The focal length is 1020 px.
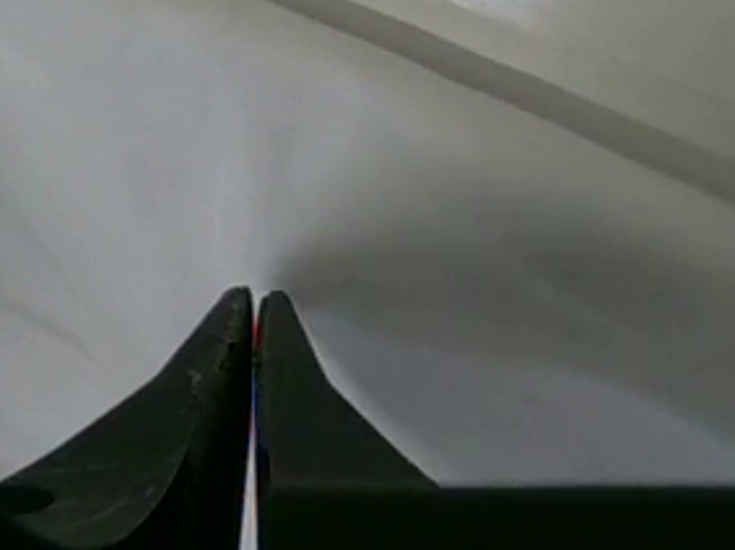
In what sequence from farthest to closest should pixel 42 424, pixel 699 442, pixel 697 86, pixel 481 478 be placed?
pixel 42 424 → pixel 481 478 → pixel 699 442 → pixel 697 86

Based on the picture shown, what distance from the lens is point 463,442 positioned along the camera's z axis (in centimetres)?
16.7

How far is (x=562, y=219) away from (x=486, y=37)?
25mm

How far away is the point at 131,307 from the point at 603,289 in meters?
0.095

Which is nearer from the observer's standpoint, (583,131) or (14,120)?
(583,131)

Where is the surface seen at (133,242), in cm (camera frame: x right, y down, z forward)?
(-4.2, -0.6, 18.1)

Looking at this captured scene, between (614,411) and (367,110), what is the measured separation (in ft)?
0.179

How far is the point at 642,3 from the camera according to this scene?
0.384 ft

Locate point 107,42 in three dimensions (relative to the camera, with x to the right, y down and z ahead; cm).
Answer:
(-4.0, -3.6, 15.4)

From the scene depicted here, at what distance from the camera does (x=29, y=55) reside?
0.164 meters

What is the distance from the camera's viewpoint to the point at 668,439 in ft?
0.477

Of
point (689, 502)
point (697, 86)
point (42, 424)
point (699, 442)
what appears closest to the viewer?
point (689, 502)

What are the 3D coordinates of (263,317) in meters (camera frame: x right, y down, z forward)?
(-0.014, 0.005, 0.132)

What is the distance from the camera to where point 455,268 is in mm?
145

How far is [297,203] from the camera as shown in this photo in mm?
152

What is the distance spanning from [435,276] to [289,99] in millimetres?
33

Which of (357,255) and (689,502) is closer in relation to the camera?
(689,502)

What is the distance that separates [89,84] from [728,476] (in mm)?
112

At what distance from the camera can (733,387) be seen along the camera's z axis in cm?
13.6

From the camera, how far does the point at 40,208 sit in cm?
18.9

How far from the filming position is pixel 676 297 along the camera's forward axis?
0.132 metres

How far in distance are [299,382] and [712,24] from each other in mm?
61
